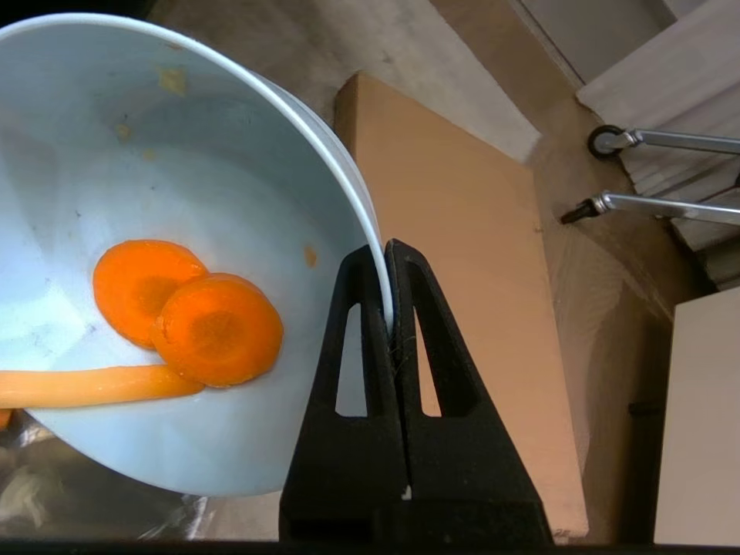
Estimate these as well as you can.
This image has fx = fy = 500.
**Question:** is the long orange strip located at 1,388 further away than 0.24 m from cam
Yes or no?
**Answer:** No.

